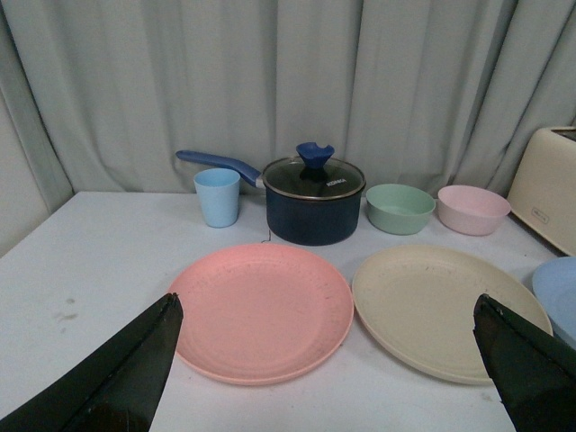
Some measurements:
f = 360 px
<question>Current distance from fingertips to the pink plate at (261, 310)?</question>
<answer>Approx. 36.0 centimeters</answer>
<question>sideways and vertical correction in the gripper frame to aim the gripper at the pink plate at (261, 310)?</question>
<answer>Left 4.1 centimeters and down 25.1 centimeters</answer>
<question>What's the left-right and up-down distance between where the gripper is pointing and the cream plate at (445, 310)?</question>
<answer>Right 19.0 centimeters and down 25.2 centimeters</answer>
